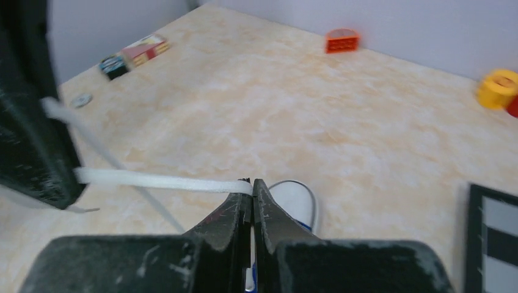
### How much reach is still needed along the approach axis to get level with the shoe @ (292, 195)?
approximately 7.6 cm

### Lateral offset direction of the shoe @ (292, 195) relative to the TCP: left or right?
right

